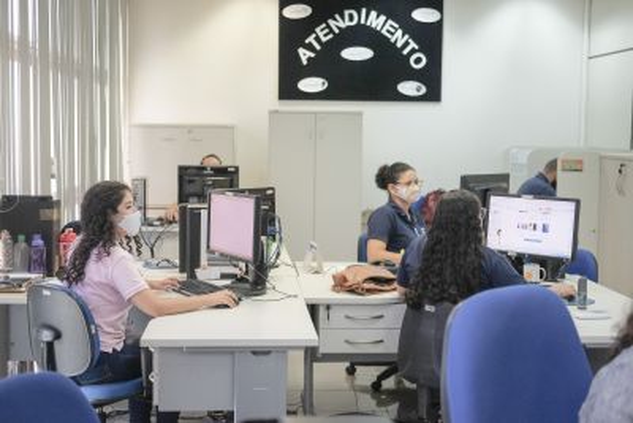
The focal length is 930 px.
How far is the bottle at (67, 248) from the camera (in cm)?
481.9
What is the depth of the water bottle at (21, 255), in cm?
472.0
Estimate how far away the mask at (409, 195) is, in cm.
539.2
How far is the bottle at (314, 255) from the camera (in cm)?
484.2
